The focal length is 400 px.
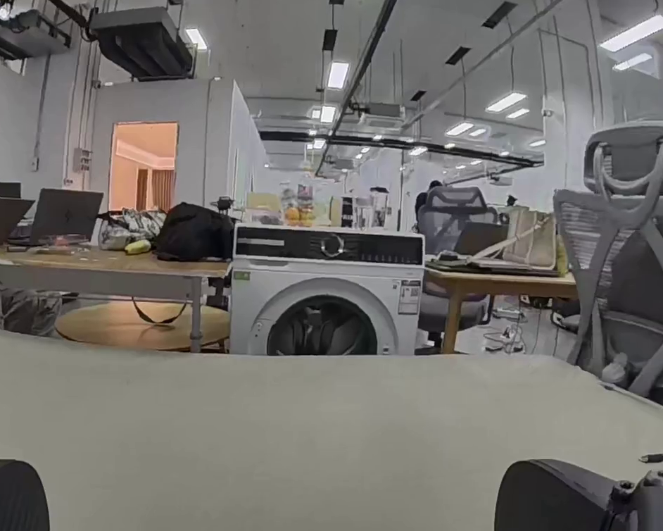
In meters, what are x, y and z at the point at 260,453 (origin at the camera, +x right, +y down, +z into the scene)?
(-0.083, 0.235, 0.459)

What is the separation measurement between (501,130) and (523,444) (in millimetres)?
8902

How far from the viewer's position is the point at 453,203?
239.0 centimetres

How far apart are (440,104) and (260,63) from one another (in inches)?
159.47

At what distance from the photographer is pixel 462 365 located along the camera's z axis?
0.887m

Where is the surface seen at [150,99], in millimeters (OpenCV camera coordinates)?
(-2802, -2670, 5551)

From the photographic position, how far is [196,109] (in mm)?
5691

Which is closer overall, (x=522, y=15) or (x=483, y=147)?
(x=522, y=15)

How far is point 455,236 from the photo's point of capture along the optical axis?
7.820 feet

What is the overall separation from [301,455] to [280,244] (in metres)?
0.771

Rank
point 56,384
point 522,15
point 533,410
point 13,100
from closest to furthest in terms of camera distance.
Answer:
point 56,384 < point 533,410 < point 13,100 < point 522,15

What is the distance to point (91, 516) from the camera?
28.1 cm

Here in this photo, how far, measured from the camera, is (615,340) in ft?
2.746

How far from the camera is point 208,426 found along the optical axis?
510 millimetres

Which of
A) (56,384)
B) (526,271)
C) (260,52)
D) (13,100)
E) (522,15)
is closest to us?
(56,384)

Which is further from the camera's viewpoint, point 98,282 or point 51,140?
point 51,140

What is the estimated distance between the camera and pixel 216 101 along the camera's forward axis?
5760 millimetres

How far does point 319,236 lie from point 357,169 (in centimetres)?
743.6

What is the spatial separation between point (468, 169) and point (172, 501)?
352.87 inches

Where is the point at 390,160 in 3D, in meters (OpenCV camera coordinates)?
(1.276, -2.210, 8.274)

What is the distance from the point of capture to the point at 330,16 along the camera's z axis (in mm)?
6928

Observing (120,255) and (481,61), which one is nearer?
(120,255)

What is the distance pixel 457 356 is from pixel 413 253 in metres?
0.368
